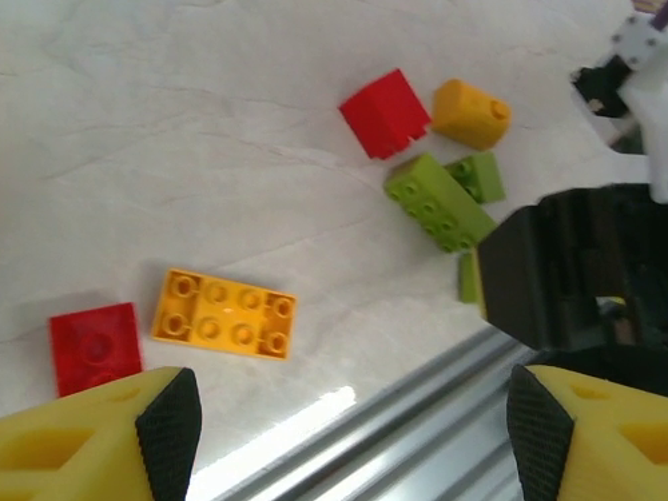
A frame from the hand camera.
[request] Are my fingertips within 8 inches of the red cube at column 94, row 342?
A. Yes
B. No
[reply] A.
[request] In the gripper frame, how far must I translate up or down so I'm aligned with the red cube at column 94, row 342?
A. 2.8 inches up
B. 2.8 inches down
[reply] B.
